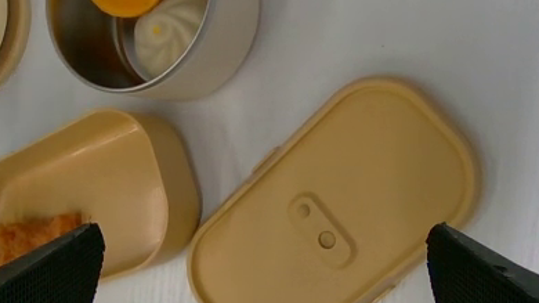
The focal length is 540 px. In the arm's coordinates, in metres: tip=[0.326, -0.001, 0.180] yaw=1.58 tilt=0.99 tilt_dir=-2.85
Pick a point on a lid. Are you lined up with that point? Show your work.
Lid: pixel (332, 217)
Where the gripper would land, going straight down: (379, 212)
Error right in the picture ≈ -0.027 m
Error up in the picture ≈ -0.003 m
Picture right, in the arm's axes = (cos(yaw), sin(yaw)) = (cos(1.58), sin(1.58)) = (-0.009, 1.000)
Picture up, in the arm's axes = (-sin(yaw), cos(yaw)) = (-1.000, -0.009)
Move = error right × picture right + error up × picture up = -0.027 × (-0.009, 1.000) + (-0.003) × (-1.000, -0.009) = (0.003, -0.027) m
Goal = tip + move = (0.326, -0.001) + (0.003, -0.027) = (0.329, -0.028) m
Length of the move = √(0.003² + (-0.027)²) = 0.027 m
Lined up (within 0.02 m)? 0.027 ≥ 0.02, so no
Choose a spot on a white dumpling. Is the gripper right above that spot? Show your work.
White dumpling: pixel (166, 31)
Where the gripper would land, going straight down: (379, 212)
Error right in the picture ≈ -0.115 m
Error up in the picture ≈ 0.103 m
Picture right, in the arm's axes = (cos(yaw), sin(yaw)) = (cos(1.58), sin(1.58)) = (-0.009, 1.000)
Picture up, in the arm's axes = (-sin(yaw), cos(yaw)) = (-1.000, -0.009)
Move = error right × picture right + error up × picture up = -0.115 × (-0.009, 1.000) + 0.103 × (-1.000, -0.009) = (-0.102, -0.116) m
Goal = tip + move = (0.326, -0.001) + (-0.102, -0.116) = (0.224, -0.117) m
Length of the move = √((-0.102)² + (-0.116)²) = 0.154 m
Lined up (within 0.02 m)? 0.154 ≥ 0.02, so no
